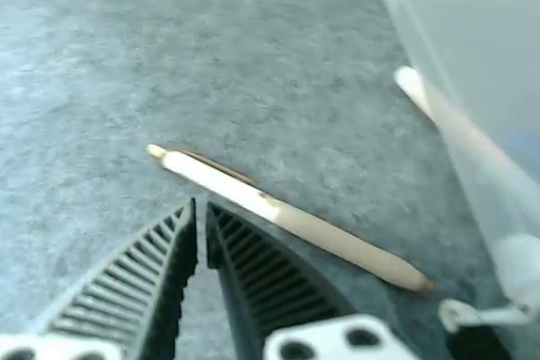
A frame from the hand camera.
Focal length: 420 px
the beige pen z-depth (inches):
6.8
the beige pen length (inches):
5.4
